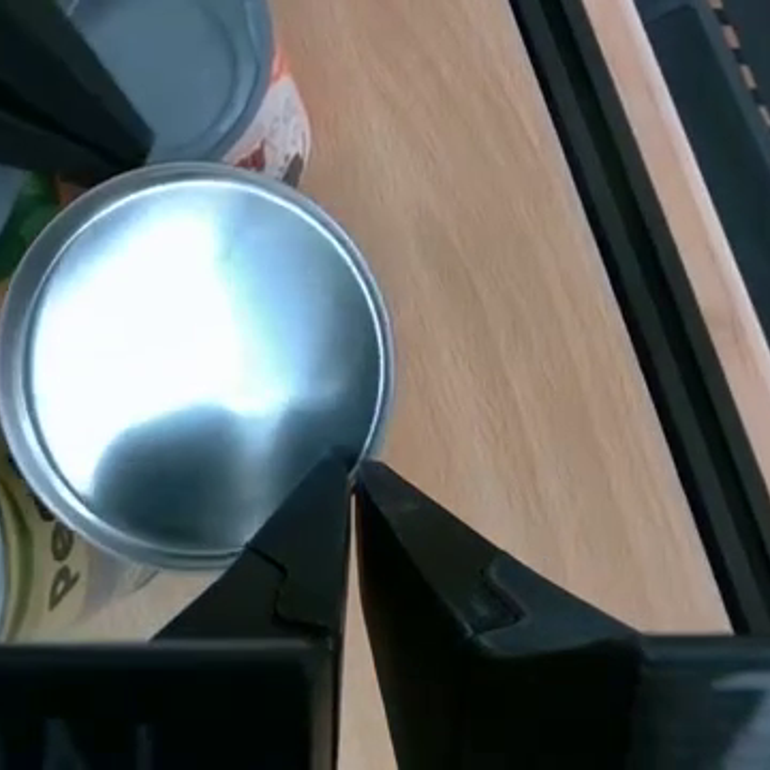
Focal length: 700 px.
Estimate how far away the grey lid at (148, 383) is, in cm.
12.1
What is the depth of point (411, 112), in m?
0.208
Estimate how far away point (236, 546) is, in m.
0.120
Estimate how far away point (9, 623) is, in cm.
12.9
